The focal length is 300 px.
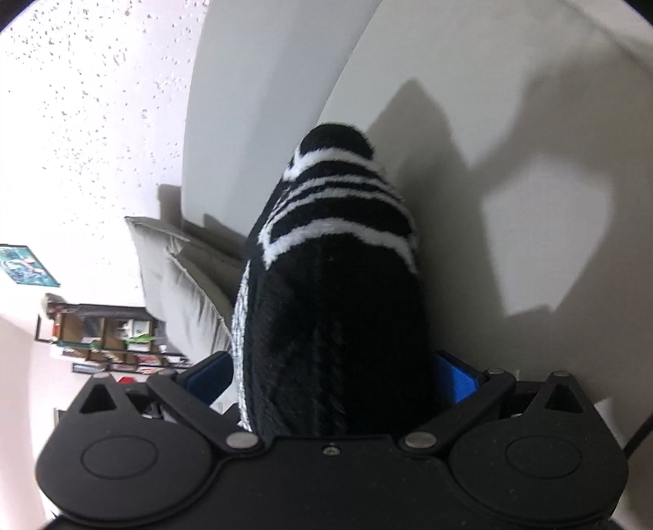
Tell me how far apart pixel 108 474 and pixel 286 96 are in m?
0.523

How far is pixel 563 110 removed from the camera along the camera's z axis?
0.288 feet

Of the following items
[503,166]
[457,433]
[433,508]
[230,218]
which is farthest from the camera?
[230,218]

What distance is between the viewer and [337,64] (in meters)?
0.363

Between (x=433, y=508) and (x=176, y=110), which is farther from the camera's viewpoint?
(x=176, y=110)

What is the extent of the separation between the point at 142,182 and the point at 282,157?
0.505 m

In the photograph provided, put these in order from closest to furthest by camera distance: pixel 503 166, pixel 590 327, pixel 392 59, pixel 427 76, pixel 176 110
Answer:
pixel 590 327, pixel 503 166, pixel 427 76, pixel 392 59, pixel 176 110

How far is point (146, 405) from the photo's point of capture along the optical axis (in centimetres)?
7.5

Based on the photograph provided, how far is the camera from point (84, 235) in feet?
2.870

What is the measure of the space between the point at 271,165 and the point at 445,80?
0.456 m

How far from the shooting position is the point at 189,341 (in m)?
0.820

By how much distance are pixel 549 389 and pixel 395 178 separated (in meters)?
0.182

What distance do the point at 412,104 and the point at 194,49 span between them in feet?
1.706

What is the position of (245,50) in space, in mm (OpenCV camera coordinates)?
(-139, -375, 356)

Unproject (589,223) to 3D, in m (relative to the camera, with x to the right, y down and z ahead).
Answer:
(0.100, -0.026, 0.085)

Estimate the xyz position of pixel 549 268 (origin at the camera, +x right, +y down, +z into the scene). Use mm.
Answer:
(90, -9, 103)

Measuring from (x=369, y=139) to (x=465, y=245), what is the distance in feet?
0.518

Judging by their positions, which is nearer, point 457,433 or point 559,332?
point 457,433

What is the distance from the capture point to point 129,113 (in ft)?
1.680

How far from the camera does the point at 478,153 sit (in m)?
0.139

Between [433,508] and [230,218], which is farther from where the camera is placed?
[230,218]

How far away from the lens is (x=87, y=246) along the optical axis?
3.073 ft

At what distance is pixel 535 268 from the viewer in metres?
0.110
